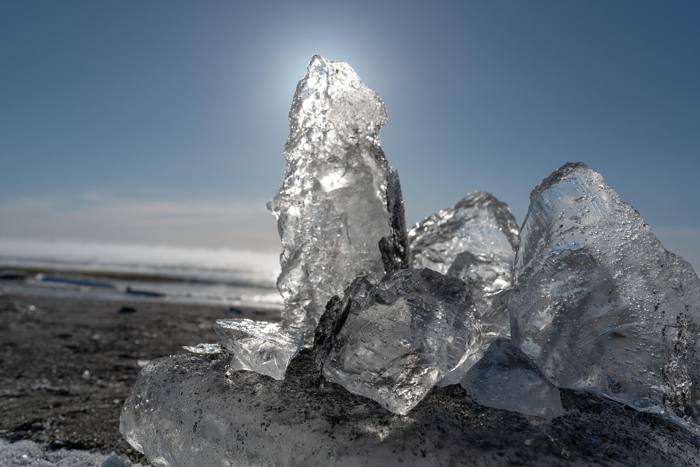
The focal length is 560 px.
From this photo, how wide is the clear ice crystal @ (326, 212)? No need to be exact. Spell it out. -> eleven centimetres
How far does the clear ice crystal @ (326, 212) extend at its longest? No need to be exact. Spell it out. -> twenty-five centimetres
